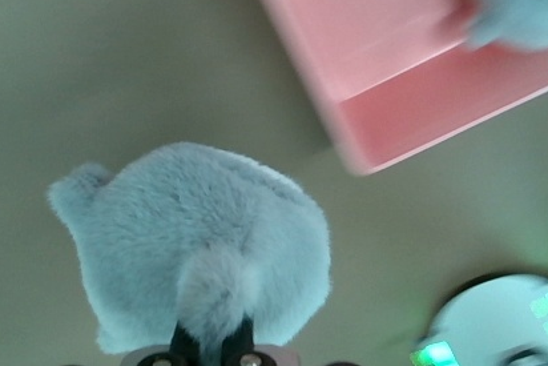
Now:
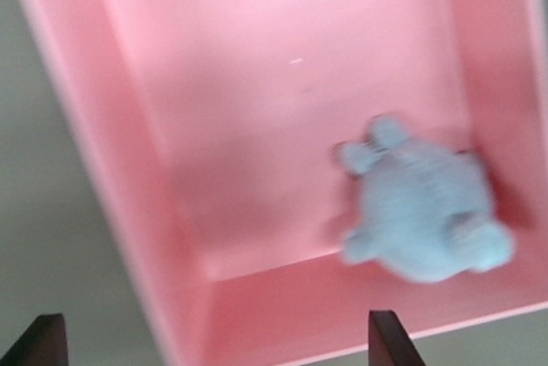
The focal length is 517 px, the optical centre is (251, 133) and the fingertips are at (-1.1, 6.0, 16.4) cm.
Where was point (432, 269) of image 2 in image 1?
out of view
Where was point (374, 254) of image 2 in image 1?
[498, 34]
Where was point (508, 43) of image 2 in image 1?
out of view
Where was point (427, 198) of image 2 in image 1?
out of view
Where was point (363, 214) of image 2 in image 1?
[484, 1]
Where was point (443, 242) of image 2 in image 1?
out of view
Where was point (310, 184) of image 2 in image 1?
out of view
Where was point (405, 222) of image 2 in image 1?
out of view
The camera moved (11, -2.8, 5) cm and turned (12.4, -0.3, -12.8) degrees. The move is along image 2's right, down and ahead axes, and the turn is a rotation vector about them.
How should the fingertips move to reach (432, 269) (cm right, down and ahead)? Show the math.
In image 1: out of view, so can't triangulate
Depth by eye ≈ 32.0 cm
Right of the camera = (x - centre x) · depth / focal length = (432 - 251) · 32.0 / 517 = 11.2 cm
Down from the camera = (y - centre y) · depth / focal length = (269 - 133) · 32.0 / 517 = 8.4 cm
Offset = (right, down, depth) - fingertips = (11.2, 8.4, 32.0) - (-1.1, 6.0, 16.4) = (12.3, 2.4, 15.6) cm
Between the fingers? no
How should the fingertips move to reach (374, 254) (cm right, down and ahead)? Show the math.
In image 1: (498, 34)
Lens distortion: small
Without the rotation = (498, 34) rotated by (-12.4, 0.3, 12.8) degrees = (503, 203)
Parallax in x = 503 - 374 = 129 px
Pixels from centre = 503 - 251 = 252 px
Depth = (focal length · move right - pixels from centre · move ahead) / parallax = (517 · 11 - 252 · 5) / 129 = (5687 - 1260) / 129 = 4427 / 129 = 34.3 cm
Right of the camera = (x - centre x) · depth / focal length = (374 - 251) · 34.3 / 517 = 8.2 cm
Down from the camera = (y - centre y) · depth / focal length = (254 - 133) · 34.3 / 517 = 8.0 cm
Offset = (right, down, depth) - fingertips = (8.2, 8.0, 34.3) - (-1.1, 6.0, 16.4) = (9.3, 2.0, 17.9) cm
Between the fingers? no
